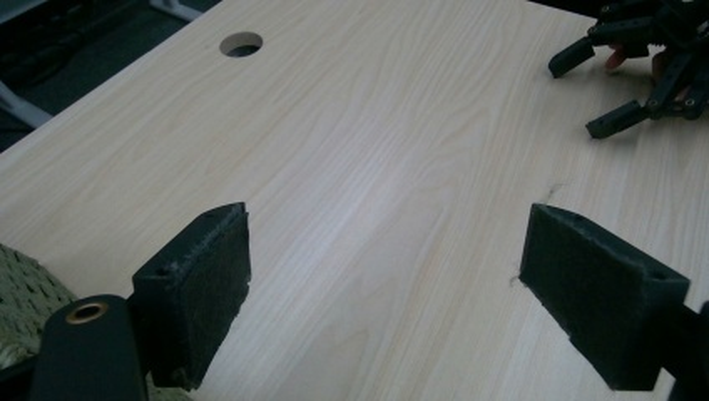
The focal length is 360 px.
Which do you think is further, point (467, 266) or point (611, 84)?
point (611, 84)

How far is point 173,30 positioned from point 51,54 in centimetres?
48.2

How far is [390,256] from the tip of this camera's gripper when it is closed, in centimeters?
16.1

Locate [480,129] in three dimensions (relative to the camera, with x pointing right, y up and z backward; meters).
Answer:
(0.118, 0.067, -0.339)

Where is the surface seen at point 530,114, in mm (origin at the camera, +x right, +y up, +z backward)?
(170, 84, -349)

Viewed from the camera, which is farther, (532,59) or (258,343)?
(532,59)

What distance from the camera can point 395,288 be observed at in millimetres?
257

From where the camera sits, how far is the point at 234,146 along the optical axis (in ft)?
1.089

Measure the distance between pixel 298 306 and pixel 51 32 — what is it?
2002 mm

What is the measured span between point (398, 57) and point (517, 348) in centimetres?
30.7

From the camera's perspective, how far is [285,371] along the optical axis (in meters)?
0.228

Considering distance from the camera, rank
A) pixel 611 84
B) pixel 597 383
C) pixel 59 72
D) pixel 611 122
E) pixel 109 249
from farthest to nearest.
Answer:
pixel 59 72, pixel 611 84, pixel 611 122, pixel 109 249, pixel 597 383

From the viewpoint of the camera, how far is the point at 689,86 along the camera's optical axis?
0.284 metres

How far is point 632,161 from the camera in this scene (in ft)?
1.037

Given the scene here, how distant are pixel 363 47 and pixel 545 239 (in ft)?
1.221

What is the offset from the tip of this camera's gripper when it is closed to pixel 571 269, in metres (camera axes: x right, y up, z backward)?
(0.038, -0.008, 0.035)

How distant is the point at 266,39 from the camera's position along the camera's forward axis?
1.380 feet

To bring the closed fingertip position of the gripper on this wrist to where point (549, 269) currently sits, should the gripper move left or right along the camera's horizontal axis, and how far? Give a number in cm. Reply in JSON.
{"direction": "right", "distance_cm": 3.7}

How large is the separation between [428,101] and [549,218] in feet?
0.968

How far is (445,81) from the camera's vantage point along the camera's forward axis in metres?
0.377

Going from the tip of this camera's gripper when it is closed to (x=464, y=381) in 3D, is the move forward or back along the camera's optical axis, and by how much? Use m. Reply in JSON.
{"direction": "forward", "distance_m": 0.110}

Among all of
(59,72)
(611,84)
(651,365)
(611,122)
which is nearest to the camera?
(651,365)

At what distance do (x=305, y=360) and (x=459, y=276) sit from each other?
0.120m

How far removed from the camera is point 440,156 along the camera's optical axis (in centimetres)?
32.2

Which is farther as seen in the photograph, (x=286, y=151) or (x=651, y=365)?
(x=286, y=151)

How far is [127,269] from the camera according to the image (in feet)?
0.876

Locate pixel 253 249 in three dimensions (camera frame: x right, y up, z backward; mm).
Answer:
(-77, -37, -274)
